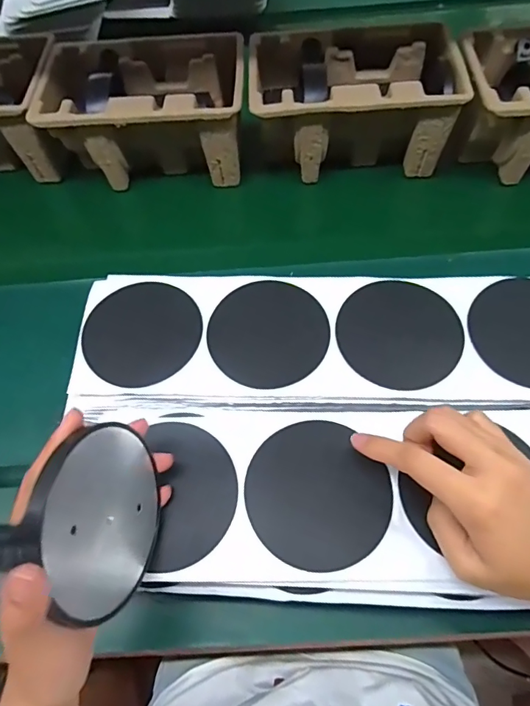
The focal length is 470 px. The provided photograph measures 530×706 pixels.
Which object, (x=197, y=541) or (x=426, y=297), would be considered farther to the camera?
(x=426, y=297)

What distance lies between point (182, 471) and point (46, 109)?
0.429 meters

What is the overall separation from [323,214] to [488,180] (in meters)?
0.203

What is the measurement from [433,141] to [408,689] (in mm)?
545

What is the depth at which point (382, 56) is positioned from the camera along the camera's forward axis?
0.549m

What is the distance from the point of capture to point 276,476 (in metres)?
0.314

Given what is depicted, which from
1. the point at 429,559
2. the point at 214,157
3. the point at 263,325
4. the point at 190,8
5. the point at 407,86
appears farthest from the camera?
the point at 190,8

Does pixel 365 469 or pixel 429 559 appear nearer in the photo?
pixel 429 559

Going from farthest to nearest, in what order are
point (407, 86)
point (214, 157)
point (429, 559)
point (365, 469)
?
1. point (214, 157)
2. point (407, 86)
3. point (365, 469)
4. point (429, 559)

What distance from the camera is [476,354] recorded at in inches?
13.69

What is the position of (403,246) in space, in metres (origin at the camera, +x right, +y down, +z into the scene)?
(0.184, -0.142, 0.618)

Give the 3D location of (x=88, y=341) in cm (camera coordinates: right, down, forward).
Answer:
(-14.2, -1.0, 37.4)

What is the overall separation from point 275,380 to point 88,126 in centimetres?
36.2

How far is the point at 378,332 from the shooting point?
36.2cm

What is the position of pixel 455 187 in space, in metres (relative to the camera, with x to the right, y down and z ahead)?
(0.236, -0.206, 0.577)

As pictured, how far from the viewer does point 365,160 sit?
0.570 metres

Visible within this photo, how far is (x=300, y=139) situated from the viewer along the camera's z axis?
514 millimetres

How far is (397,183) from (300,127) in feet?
0.537

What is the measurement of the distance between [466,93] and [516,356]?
28.9 cm

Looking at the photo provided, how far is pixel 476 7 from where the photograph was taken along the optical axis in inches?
30.05

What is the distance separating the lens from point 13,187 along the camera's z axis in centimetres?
61.7

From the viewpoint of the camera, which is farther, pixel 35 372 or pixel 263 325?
pixel 35 372

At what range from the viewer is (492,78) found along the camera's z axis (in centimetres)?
53.8
